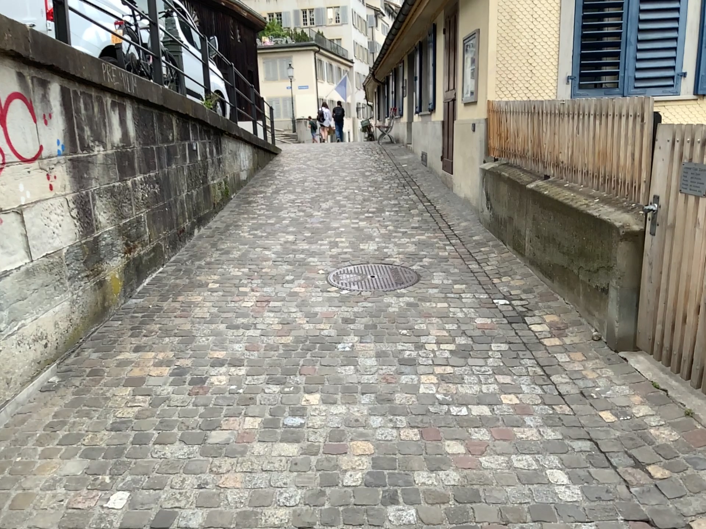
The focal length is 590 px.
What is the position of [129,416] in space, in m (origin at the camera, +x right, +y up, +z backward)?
(-0.99, -0.69, -2.69)

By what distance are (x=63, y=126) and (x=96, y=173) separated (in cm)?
47

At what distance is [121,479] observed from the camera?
2246mm

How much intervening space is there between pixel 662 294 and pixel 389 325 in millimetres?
1509

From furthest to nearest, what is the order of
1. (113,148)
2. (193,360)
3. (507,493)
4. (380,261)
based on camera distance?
(380,261), (113,148), (193,360), (507,493)

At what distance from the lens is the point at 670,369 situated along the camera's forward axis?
2855 mm

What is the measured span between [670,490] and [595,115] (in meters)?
2.21

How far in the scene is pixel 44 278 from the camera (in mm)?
3037

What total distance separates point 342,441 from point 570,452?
928 mm

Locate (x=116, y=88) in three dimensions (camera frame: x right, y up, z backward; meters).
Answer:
(-1.55, 1.19, -3.97)

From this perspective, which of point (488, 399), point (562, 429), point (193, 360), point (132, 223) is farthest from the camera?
point (132, 223)

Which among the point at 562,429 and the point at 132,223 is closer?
the point at 562,429

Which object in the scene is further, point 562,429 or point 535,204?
point 535,204

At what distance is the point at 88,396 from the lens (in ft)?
9.39

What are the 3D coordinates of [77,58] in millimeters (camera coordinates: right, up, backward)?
(-1552, 1192, -3400)

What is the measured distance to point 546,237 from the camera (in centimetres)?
423

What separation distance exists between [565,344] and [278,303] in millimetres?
1860

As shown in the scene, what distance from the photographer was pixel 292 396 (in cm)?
284

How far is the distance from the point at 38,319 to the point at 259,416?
1263mm

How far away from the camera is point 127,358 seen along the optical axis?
327 cm

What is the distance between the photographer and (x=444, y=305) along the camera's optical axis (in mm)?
3973

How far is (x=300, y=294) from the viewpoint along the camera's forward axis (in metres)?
4.22

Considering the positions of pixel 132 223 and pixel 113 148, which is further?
pixel 132 223
